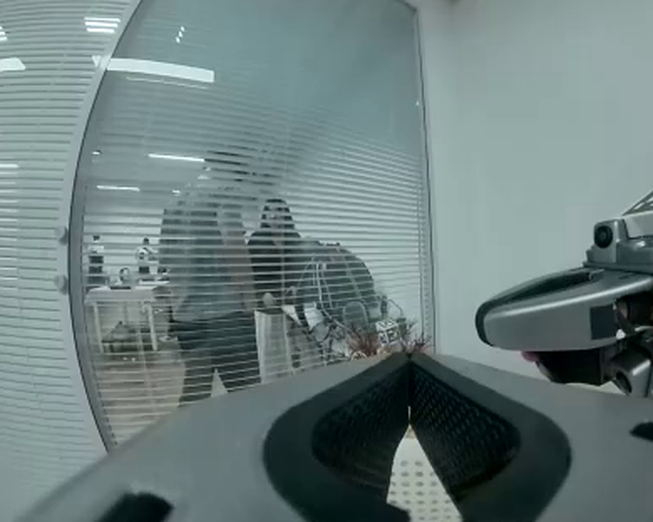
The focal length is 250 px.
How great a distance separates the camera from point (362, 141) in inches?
30.84

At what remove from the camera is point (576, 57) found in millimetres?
448

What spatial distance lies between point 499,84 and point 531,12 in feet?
1.356

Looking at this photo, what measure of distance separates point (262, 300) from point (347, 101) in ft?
2.219

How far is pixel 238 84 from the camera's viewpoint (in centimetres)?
63.7

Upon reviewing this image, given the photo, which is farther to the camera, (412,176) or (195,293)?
(412,176)

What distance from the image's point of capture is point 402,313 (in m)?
0.865

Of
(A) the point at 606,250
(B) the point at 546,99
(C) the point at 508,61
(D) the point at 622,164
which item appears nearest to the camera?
(A) the point at 606,250

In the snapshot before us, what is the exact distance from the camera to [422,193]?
34.60 inches

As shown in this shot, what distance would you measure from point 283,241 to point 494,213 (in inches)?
32.49

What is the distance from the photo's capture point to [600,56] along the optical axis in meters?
0.365

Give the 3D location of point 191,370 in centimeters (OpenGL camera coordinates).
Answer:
(-35.1, -27.7, -63.4)

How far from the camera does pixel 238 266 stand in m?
0.676

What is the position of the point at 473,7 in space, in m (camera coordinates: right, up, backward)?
(0.689, 1.399, -0.814)

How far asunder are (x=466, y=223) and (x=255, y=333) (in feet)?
2.954

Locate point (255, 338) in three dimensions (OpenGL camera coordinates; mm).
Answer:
(-194, -207, -696)

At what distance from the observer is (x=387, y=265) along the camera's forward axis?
32.92 inches

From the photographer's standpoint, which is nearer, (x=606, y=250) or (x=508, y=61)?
(x=606, y=250)

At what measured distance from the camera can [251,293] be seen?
27.15 inches

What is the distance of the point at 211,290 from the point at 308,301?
258 mm

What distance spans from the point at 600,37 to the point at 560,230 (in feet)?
2.613

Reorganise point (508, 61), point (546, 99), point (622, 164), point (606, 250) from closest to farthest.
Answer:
point (606, 250) < point (622, 164) < point (546, 99) < point (508, 61)
